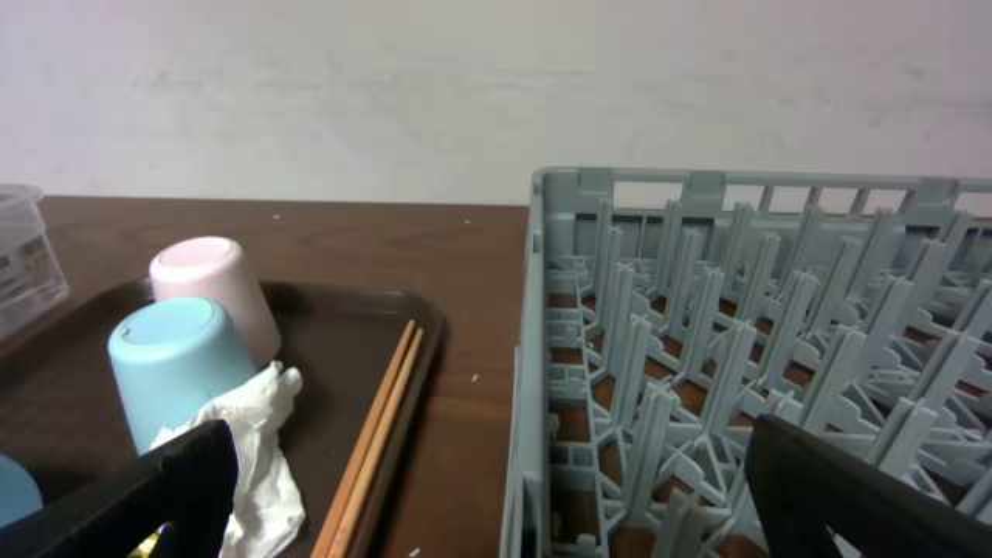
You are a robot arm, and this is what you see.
how far r the fingers from the brown tray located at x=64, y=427
(Unit: meters)
about 0.347 metres
